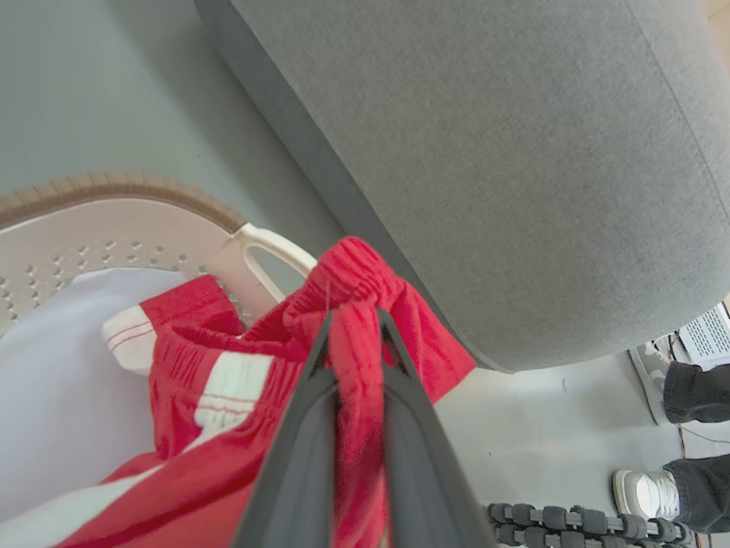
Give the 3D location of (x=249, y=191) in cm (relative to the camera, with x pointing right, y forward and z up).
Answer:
(-12.4, 39.4, 8.8)

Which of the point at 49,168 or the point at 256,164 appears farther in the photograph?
the point at 256,164

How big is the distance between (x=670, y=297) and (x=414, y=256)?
0.20 metres

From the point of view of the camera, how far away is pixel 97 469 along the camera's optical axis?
193 mm

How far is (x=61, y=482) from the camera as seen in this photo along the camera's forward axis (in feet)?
0.59

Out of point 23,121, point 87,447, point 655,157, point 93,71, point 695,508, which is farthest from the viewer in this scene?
point 695,508

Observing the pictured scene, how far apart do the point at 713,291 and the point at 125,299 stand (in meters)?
0.41

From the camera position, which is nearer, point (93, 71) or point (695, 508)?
point (93, 71)

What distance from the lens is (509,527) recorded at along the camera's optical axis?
0.40 metres

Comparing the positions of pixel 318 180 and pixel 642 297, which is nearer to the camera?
pixel 642 297

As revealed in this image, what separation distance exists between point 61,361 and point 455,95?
0.30 metres

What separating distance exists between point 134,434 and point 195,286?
0.10 m

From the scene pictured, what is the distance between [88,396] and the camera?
7.97 inches

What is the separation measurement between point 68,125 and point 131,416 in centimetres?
25.1

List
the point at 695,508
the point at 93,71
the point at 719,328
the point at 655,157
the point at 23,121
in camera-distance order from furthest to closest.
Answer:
the point at 719,328, the point at 695,508, the point at 93,71, the point at 23,121, the point at 655,157

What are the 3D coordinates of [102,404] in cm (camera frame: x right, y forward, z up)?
(-15.5, 20.5, -7.7)

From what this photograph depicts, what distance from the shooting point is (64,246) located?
6.43 inches

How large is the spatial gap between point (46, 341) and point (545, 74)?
0.34m

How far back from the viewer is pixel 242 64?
355 mm

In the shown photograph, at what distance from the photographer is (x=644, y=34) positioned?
229 millimetres

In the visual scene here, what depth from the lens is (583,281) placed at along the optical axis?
0.943 ft

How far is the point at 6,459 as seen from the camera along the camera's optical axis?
17.1cm

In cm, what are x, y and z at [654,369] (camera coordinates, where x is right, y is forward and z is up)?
(75.4, 95.9, -24.9)
